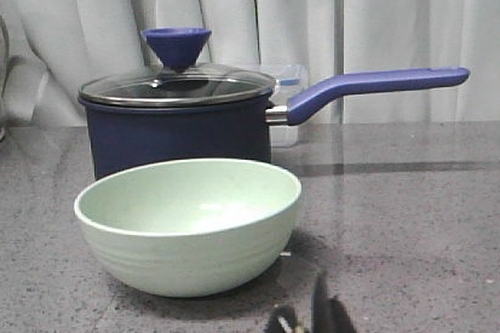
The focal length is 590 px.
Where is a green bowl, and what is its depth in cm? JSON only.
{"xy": [217, 201], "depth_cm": 41.8}
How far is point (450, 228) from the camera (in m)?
0.425
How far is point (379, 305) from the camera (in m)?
0.327
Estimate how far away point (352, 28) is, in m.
0.724
